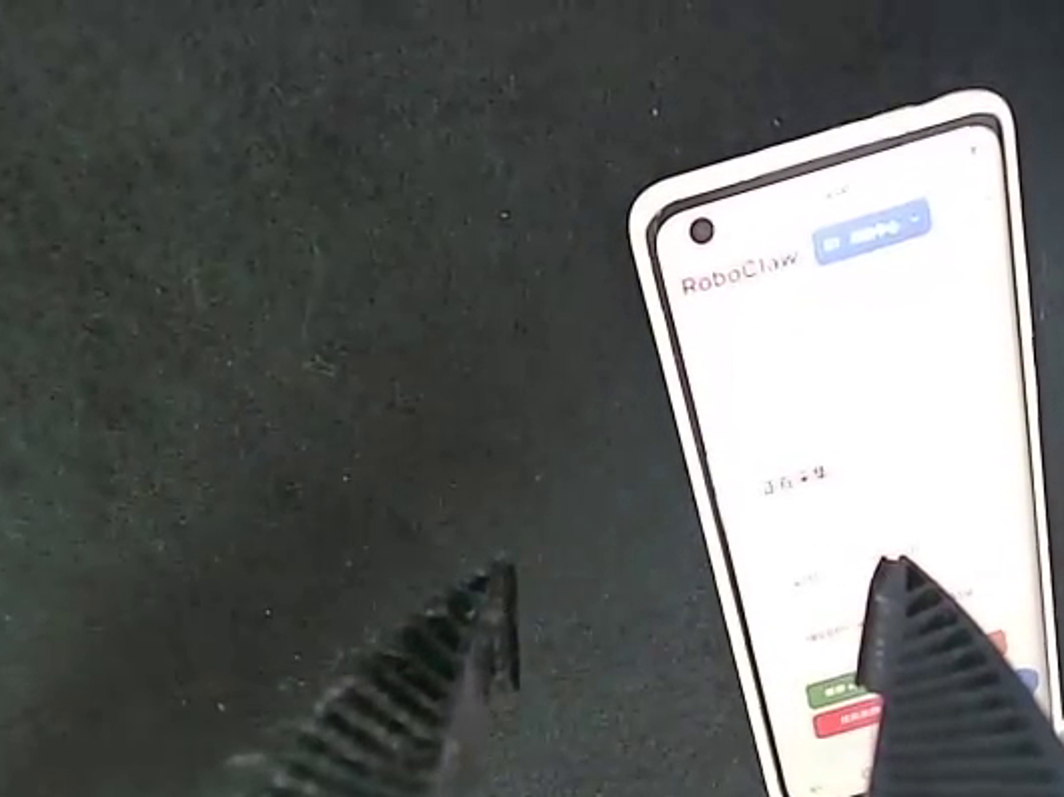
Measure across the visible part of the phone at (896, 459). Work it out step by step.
Actual size: about 7.3 cm
Endpoints: (696, 495), (1038, 434)
Apparent size = sqrt((1038 - 696)^2 + (495 - 434)^2) = 347 px
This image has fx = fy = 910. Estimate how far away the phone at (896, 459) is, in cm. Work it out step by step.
Depth = focal length * actual size / apparent size = 910 * 7.3 / 347 = 19.1 cm
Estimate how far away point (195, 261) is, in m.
0.172
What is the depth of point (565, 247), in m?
0.175
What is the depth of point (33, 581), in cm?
19.5
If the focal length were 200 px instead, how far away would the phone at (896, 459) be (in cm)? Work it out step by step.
Depth = focal length * actual size / apparent size = 200 * 7.3 / 347 = 4.2 cm
